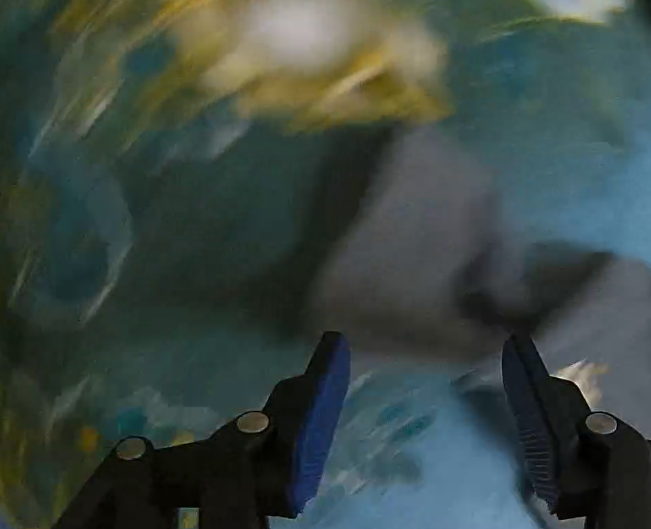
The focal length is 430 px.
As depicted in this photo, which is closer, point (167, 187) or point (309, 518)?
point (167, 187)

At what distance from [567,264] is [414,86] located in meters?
0.140

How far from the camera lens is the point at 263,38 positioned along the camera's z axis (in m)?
0.160

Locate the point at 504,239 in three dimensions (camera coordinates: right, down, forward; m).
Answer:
(0.093, -0.012, 0.208)

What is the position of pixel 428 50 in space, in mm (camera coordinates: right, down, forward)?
(46, -103, 182)

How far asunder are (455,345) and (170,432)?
0.470 feet

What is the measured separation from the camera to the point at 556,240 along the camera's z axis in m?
0.220

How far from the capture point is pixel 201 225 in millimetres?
165

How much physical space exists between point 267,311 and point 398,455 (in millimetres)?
102

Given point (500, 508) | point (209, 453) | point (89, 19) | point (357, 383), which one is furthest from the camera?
point (500, 508)

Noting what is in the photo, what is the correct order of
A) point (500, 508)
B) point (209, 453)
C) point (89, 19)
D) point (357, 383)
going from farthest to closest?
1. point (500, 508)
2. point (357, 383)
3. point (89, 19)
4. point (209, 453)

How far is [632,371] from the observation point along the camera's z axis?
0.255 m

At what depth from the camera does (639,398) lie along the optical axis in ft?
0.855

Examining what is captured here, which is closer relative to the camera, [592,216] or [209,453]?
[209,453]

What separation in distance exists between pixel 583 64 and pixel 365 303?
204mm

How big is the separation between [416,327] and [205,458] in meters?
0.139

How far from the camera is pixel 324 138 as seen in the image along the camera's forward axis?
0.575ft

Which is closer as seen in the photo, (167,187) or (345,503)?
(167,187)

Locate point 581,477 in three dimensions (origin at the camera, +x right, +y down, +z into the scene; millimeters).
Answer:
(44, 41, 61)

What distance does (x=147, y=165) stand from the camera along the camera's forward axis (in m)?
0.156

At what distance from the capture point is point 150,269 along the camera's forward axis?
16.2 cm

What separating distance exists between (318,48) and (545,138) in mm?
137

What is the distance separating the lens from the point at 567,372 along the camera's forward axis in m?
0.230
